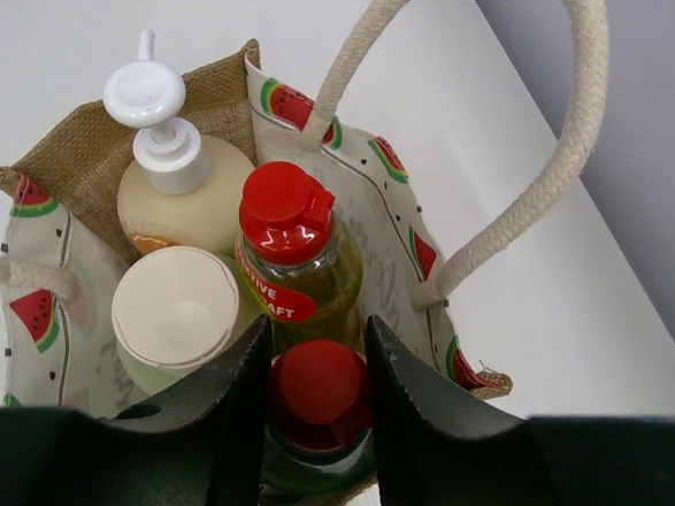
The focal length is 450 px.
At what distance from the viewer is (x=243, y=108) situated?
249 millimetres

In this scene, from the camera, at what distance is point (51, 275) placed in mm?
192

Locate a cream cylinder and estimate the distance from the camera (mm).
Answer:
[175, 309], 165 mm

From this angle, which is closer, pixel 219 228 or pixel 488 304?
pixel 219 228

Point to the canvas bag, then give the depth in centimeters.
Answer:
(73,167), 21.1 centimeters

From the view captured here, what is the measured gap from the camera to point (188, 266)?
17.1cm

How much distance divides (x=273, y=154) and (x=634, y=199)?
0.312 meters

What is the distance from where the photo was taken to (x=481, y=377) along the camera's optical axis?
162mm

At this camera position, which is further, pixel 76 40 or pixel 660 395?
pixel 76 40

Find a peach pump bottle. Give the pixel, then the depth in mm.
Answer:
(188, 194), 213 mm

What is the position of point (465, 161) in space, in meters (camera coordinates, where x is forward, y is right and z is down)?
(0.397, 0.111, -0.080)

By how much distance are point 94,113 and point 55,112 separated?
237 mm

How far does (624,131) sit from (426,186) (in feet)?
0.558

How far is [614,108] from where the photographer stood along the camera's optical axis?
380 millimetres

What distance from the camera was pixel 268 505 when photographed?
15.1cm

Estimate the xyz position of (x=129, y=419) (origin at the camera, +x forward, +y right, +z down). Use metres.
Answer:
(0.068, -0.032, 0.026)

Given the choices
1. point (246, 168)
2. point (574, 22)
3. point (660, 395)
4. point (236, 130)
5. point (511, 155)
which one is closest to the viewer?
point (574, 22)

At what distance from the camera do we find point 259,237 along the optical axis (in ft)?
0.428

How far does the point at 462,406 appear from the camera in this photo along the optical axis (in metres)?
0.078

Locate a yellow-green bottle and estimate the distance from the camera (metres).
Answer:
[303, 275], 0.147 metres

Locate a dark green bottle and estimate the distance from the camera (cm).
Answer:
[314,449], 11.0 cm

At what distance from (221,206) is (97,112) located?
6.9cm
